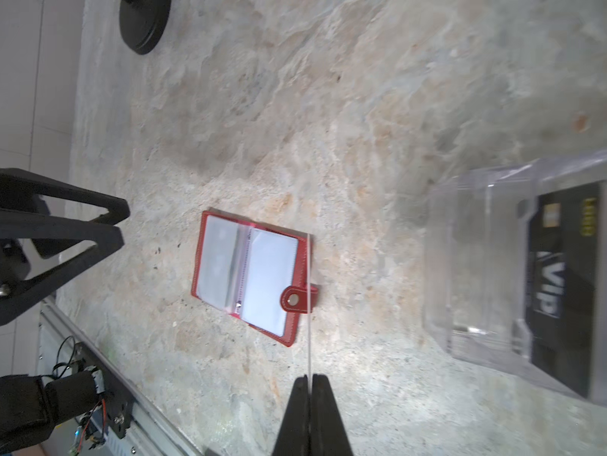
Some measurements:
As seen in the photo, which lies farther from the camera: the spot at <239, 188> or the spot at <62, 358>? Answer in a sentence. That would be the spot at <62, 358>.
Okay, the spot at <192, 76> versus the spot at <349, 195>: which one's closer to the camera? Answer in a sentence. Pretty sure it's the spot at <349, 195>.
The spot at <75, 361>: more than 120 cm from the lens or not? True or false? false
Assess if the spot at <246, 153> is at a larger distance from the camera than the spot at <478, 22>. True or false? true
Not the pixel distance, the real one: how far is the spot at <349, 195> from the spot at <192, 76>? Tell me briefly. Around 28.1 cm, point to point.
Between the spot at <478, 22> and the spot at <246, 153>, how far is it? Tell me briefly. Estimated: 23.2 cm.
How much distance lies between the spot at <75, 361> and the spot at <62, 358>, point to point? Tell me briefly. 8.8 cm
